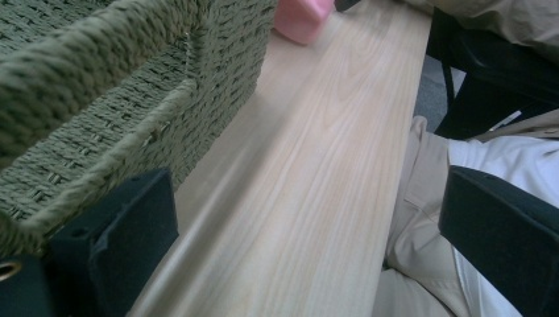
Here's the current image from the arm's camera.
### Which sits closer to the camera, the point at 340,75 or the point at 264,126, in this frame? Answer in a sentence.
The point at 264,126 is the nearer one.

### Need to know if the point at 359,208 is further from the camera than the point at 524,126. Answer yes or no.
No

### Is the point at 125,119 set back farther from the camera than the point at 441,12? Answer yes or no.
No

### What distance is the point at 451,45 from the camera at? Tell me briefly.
38.8 centimetres or so.

